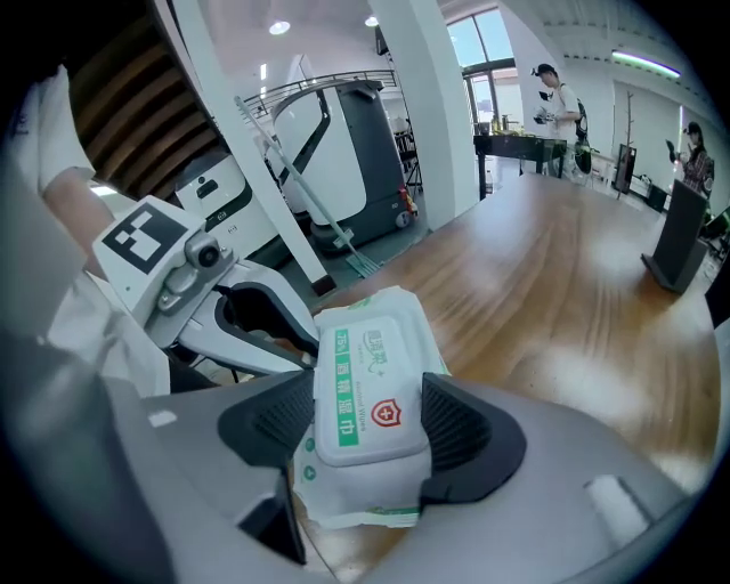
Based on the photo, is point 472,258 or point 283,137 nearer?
point 472,258

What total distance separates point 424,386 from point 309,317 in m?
0.104

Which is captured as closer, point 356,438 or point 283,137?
point 356,438

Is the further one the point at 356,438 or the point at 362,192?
the point at 362,192

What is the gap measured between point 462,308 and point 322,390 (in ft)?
0.530

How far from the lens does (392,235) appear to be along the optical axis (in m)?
1.254

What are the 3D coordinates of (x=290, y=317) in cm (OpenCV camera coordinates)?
(-6.4, 2.5, 13.4)

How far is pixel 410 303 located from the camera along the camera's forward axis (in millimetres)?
150

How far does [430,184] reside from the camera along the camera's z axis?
0.894 m

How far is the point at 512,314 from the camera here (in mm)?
150

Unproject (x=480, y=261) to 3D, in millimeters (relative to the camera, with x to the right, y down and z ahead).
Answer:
(159, -37, 214)

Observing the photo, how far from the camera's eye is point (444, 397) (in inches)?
2.65

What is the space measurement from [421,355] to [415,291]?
0.362ft

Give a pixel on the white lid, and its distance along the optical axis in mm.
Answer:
(363, 388), 98 mm

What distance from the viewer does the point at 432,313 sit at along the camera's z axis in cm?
18.5

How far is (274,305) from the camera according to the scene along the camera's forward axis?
134 millimetres

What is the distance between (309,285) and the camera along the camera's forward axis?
1100 mm

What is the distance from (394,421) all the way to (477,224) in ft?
1.102
